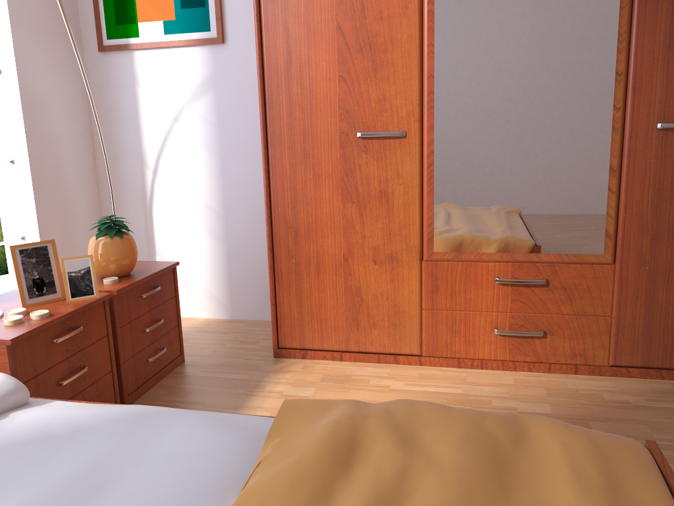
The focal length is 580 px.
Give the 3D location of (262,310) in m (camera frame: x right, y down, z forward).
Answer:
(-0.37, 0.29, 2.93)

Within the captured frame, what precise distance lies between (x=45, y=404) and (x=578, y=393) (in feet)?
5.49

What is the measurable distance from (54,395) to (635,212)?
6.42 ft

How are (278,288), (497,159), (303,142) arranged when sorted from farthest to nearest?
1. (278,288)
2. (303,142)
3. (497,159)

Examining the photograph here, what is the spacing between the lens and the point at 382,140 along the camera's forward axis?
2.16 metres

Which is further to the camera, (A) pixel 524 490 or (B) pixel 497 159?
(B) pixel 497 159

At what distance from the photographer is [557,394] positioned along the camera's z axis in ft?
6.67

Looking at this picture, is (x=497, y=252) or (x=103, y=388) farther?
(x=497, y=252)

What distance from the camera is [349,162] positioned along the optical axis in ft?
7.24

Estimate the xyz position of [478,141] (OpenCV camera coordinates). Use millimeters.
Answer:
(507, -397, 2087)

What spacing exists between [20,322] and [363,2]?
1529 millimetres

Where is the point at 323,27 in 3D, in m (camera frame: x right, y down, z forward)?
(-0.05, -0.82, 2.13)

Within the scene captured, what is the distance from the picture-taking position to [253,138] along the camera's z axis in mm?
2750

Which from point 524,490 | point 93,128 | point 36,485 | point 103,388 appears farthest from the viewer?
point 93,128

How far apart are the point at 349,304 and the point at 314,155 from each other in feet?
1.98

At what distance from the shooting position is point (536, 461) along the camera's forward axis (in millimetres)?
1063

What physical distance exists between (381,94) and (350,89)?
0.38 ft

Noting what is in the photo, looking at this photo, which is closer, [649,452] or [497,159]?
[649,452]

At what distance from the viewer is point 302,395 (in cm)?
209

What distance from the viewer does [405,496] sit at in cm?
95

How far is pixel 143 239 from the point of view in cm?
299

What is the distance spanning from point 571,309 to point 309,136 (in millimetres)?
1171

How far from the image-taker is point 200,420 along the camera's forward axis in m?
1.27
